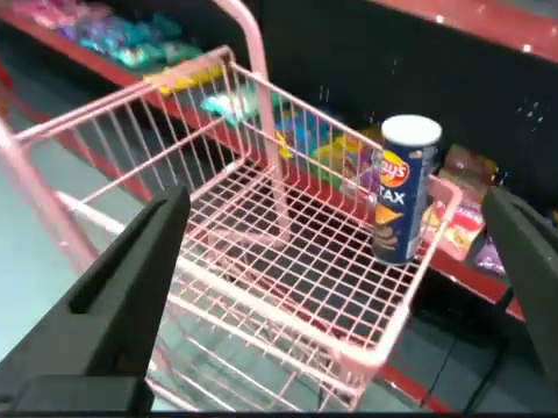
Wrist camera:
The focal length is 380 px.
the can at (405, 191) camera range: 46.2 centimeters
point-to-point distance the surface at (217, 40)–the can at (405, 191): 95.0 centimeters
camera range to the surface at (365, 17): 85.6 centimeters
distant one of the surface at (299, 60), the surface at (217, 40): the surface at (217, 40)
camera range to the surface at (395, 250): 52.4 centimeters
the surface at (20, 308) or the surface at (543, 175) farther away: the surface at (20, 308)
